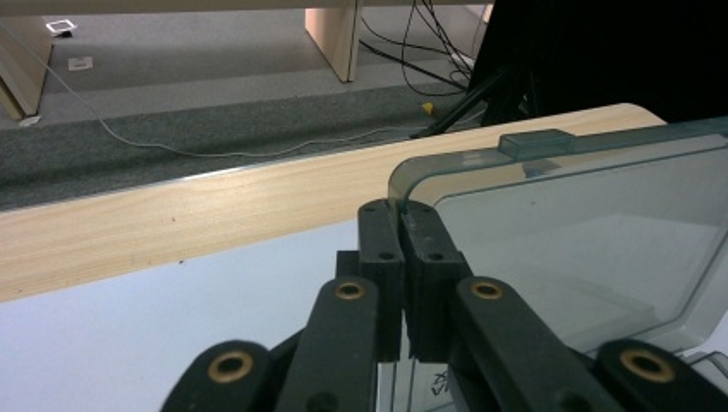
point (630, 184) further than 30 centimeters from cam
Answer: no
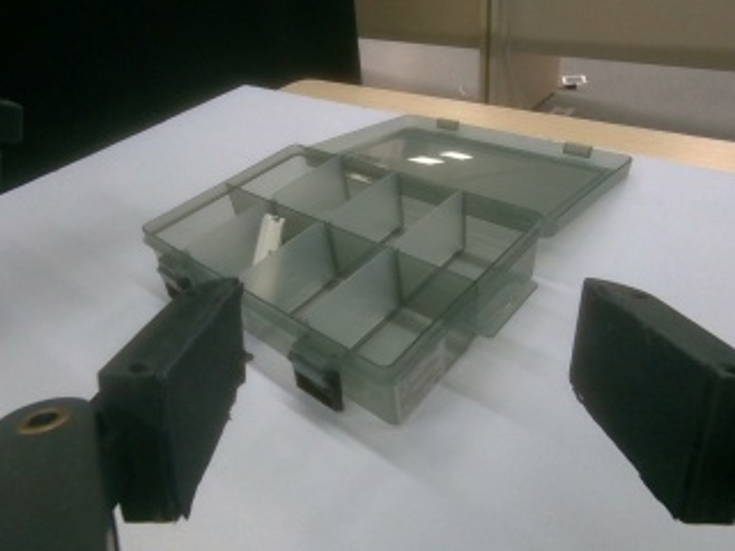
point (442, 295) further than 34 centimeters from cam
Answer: no
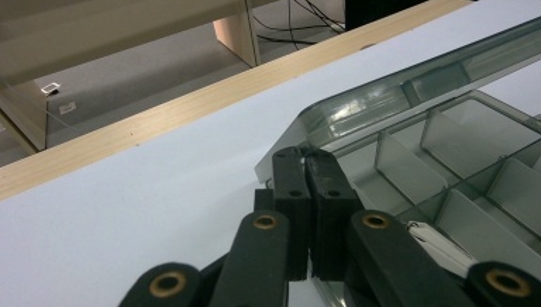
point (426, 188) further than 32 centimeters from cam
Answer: no
